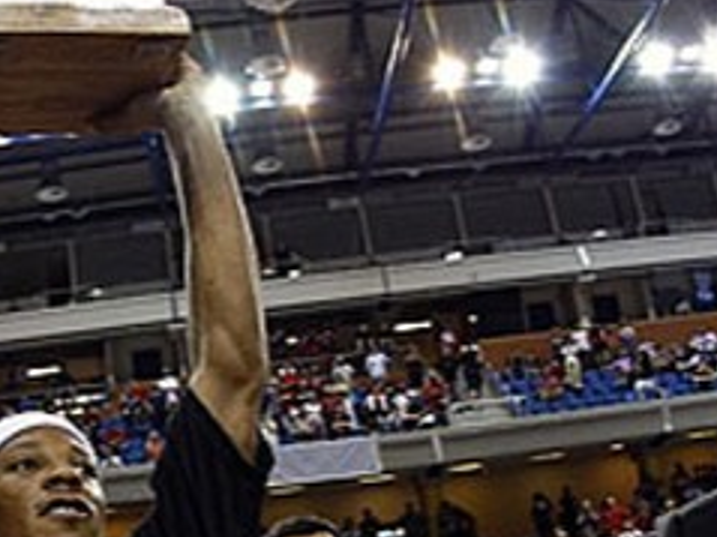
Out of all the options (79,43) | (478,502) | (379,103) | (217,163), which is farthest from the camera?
(478,502)

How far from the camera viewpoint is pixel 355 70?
75.5 feet

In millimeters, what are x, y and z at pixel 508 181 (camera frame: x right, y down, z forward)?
(2826, -1672, 28105)

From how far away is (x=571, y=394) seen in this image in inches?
974

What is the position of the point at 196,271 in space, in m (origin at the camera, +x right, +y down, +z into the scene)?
(-0.31, 0.00, 2.62)

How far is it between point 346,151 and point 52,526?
23816mm

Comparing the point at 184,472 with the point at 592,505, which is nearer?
the point at 184,472

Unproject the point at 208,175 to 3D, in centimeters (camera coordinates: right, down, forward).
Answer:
(-28, -17, 255)

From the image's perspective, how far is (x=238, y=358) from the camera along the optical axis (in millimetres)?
2618

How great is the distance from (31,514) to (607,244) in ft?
81.4

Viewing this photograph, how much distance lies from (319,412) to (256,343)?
856 inches

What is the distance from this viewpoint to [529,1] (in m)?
22.5

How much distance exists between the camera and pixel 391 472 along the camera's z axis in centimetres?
2475

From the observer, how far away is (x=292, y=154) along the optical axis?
26.2 meters

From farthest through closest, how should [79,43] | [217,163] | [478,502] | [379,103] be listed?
[478,502], [379,103], [217,163], [79,43]

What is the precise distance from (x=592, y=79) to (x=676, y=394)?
548cm

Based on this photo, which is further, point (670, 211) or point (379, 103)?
point (670, 211)

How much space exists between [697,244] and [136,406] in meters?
10.9

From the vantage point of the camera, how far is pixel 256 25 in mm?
19951

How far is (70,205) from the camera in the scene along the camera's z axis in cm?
2661

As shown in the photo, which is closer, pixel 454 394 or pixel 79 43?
pixel 79 43

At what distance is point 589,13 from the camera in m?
22.5

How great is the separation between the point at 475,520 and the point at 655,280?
19.7 ft
